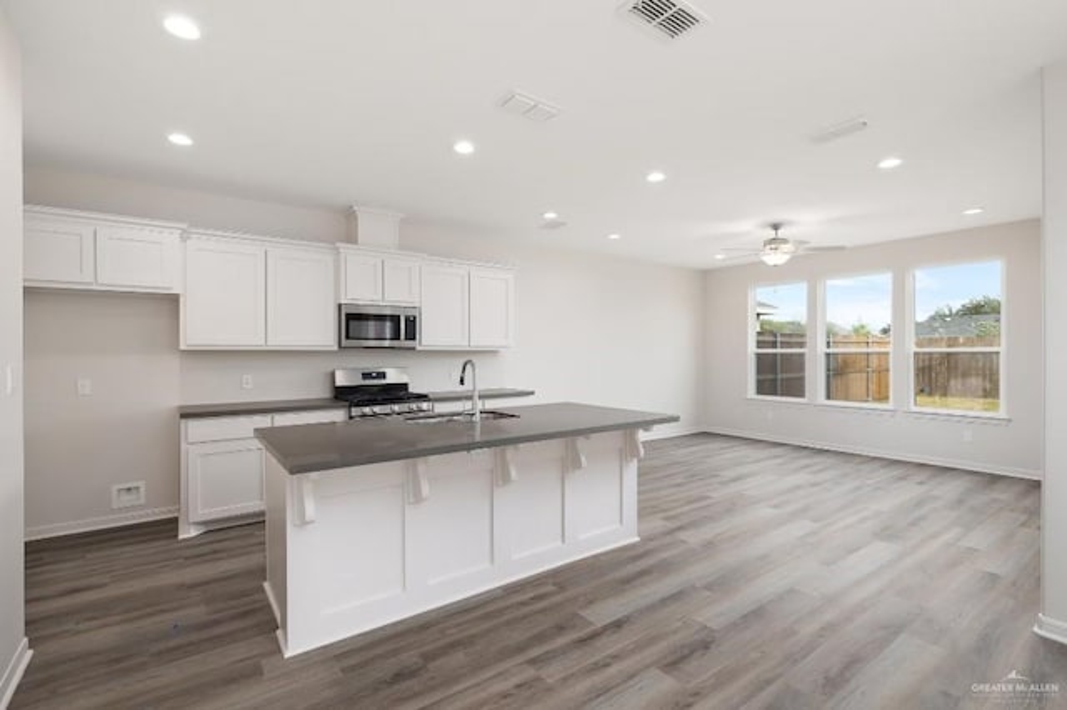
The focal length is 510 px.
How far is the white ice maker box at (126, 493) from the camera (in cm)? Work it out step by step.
Edge pixels: (111, 494), (145, 494)
Actual size: about 27.1 cm
Size in pixels = 145 - 111 = 34 px
Depth = focal length * actual size / size in pixels = 510 * 27.1 / 34 = 406.5 cm
